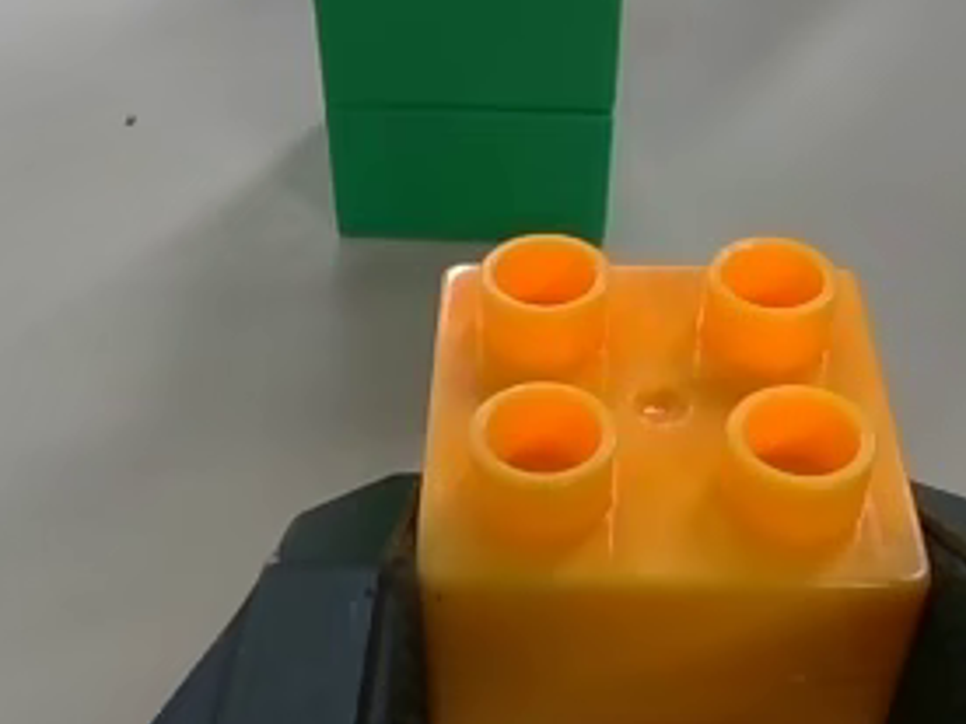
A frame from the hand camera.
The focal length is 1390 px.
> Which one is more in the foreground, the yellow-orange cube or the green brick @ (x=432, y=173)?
Comparing the yellow-orange cube and the green brick @ (x=432, y=173), the smaller distance from the camera belongs to the yellow-orange cube.
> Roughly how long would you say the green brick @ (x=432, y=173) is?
In the real world, the longest dimension of the green brick @ (x=432, y=173) is about 3.1 cm.
